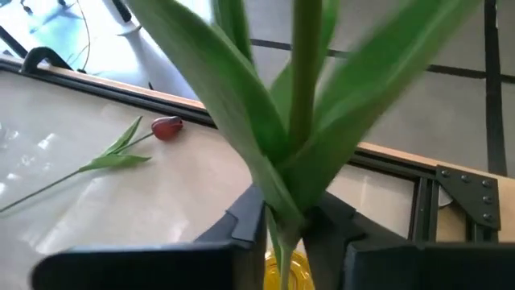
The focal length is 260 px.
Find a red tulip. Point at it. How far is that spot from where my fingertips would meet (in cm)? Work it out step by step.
Where the fingertips would meet: pixel (287, 189), depth ≈ 10.9 cm
Red tulip: pixel (166, 125), depth ≈ 38.7 cm
Ahead = object depth − fingertip depth = 38.7 − 10.9 = 27.8 cm
Right of the fingertips ≈ -15.3 cm
Down from the fingertips ≈ -4.8 cm
Straight-line distance = √(ahead² + right² + down²) = √(27.8² + (-15.3)² + (-4.8)²) = 32.1 cm
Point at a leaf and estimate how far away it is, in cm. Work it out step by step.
Location: (367, 83)
Opposite edges: (342, 66), (390, 105)
Apparent size = √((390 − 342)² + (105 − 66)²) = 62 px
True size ≈ 1.8 cm
Depth = focal length × true size ÷ apparent size = 260 × 1.8 ÷ 62 = 7.5 cm
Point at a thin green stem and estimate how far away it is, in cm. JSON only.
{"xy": [56, 182], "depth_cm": 38.4}
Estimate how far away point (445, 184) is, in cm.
29.4
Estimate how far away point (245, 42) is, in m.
0.079
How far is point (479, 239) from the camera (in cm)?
25.9
